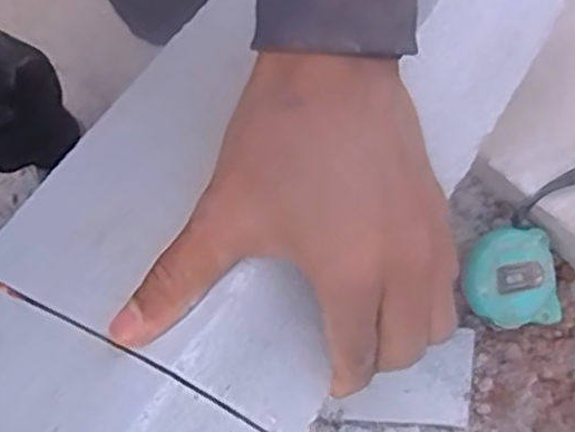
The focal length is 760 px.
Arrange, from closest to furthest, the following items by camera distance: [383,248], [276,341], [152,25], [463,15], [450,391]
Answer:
[383,248], [276,341], [463,15], [450,391], [152,25]

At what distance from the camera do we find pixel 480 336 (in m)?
0.519

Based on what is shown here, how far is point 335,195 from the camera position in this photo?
0.261m

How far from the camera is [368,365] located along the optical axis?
0.304 m

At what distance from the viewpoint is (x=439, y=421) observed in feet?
1.643

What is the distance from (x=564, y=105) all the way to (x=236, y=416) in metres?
0.352

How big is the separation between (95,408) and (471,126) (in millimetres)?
210

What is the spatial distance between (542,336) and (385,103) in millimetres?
327

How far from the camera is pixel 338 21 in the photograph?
258mm

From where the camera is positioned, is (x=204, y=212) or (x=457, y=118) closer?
(x=204, y=212)

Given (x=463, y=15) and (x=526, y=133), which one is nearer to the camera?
(x=463, y=15)

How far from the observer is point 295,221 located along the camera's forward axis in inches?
10.32

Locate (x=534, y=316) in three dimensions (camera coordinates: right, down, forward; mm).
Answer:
(169, 69, 506)

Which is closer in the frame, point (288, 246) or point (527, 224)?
point (288, 246)

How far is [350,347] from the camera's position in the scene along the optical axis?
289mm

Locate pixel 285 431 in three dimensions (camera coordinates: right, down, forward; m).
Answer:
(0.000, 0.085, 0.304)

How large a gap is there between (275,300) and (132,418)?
0.065m

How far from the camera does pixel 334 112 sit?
265 millimetres

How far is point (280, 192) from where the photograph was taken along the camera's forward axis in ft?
0.866

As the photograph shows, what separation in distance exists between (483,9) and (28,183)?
0.722 metres

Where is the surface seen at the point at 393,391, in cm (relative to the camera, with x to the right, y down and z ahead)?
(7.1, 11.6, 50.1)

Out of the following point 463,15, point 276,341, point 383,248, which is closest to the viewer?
point 383,248

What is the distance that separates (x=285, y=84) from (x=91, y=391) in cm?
13.0
